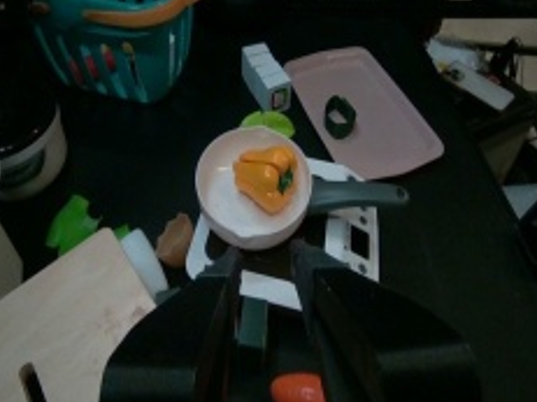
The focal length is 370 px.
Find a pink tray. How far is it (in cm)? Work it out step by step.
Location: (387, 138)
Endpoints: (312, 55), (403, 170)
Span in the image = √((403 - 312)² + (170 - 55)²) = 147 px
Physical span ≈ 20.8 cm
Depth = focal length × physical span / span in the image = 370 × 20.8 / 147 = 52.4 cm
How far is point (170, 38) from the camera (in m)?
0.495
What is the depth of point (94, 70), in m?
0.520
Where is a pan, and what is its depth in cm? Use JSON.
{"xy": [228, 212], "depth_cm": 36.2}
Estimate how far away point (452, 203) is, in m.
0.424
